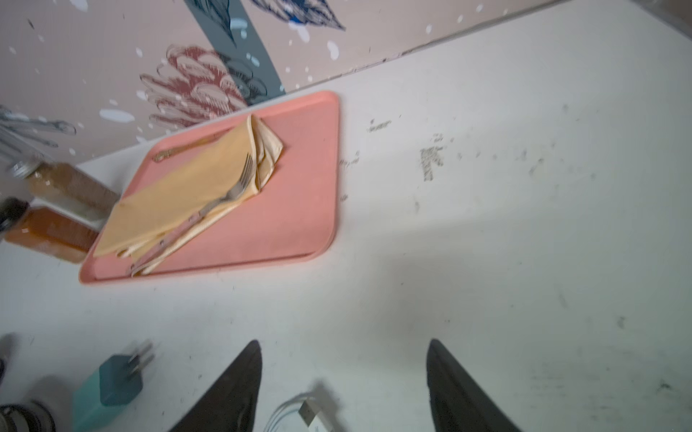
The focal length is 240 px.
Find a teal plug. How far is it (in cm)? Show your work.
Pixel: (111, 387)
Edge pixels: (95, 371), (127, 404)
Apparent size = √((127 - 95)² + (404 - 371)²) = 46 px
Actual size ≈ 4.4 cm
Depth = focal length · actual size / apparent size = 240 · 4.4 / 46 = 23.0 cm
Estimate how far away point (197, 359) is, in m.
0.239
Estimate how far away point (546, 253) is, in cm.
19.7
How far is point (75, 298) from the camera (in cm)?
33.5
